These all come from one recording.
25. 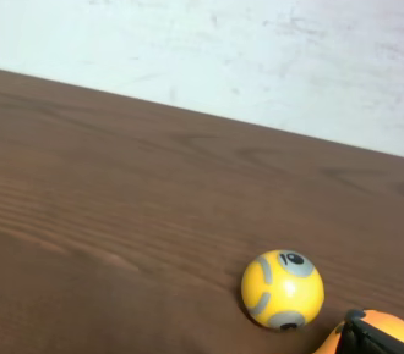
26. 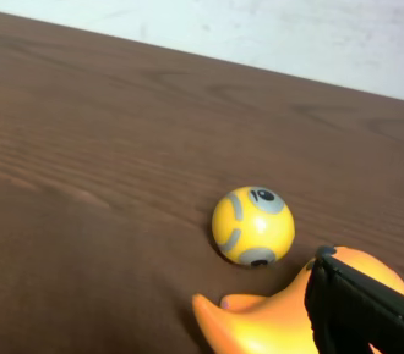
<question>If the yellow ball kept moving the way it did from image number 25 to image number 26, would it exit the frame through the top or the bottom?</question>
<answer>the top</answer>
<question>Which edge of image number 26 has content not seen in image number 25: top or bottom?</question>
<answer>bottom</answer>
